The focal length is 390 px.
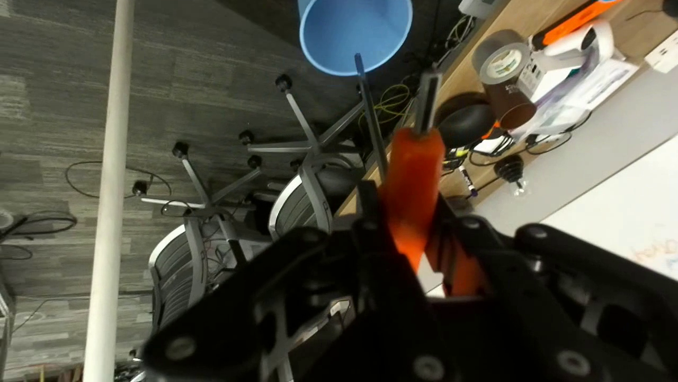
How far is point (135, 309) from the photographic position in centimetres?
357.5

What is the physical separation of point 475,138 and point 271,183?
1.58 m

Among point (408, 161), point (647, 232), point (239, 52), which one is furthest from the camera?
point (239, 52)

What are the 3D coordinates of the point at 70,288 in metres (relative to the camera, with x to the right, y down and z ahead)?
(-2.115, 0.749, 3.044)

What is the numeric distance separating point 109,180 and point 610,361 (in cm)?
67.5

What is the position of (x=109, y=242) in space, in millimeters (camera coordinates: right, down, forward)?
(-332, 71, 559)

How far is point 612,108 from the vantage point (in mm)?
1218

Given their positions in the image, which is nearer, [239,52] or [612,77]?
[612,77]

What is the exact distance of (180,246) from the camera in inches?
71.79

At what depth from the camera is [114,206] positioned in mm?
589

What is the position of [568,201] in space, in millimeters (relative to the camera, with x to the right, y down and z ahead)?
(769, 30, 1316)

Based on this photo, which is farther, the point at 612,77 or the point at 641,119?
the point at 641,119

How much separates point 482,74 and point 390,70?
1011mm

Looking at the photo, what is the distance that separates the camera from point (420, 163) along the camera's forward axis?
13.2cm

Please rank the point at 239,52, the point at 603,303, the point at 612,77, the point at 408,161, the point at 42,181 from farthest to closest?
1. the point at 42,181
2. the point at 239,52
3. the point at 612,77
4. the point at 408,161
5. the point at 603,303

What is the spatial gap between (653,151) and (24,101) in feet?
7.44

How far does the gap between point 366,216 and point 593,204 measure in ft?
4.52

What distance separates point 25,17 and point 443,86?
141.9cm

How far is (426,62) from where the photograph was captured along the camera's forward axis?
1.86 metres

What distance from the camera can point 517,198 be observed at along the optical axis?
145.8cm

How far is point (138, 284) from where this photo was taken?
3286 millimetres

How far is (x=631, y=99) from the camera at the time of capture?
1176 millimetres

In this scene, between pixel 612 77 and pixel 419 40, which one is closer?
pixel 612 77
